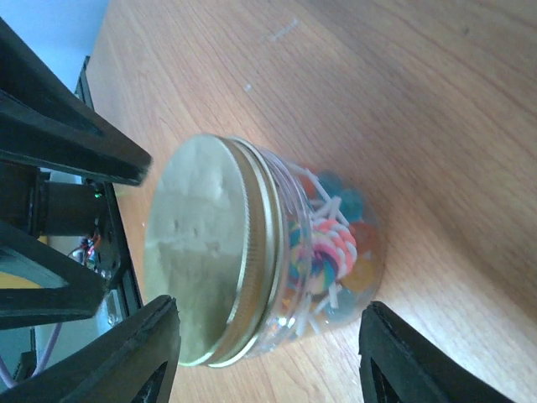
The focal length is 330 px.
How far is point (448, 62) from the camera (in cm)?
12.7
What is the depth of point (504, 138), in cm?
11.1
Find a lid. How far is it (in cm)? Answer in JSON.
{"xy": [210, 258], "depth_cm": 10.1}
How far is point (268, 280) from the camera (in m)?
0.093
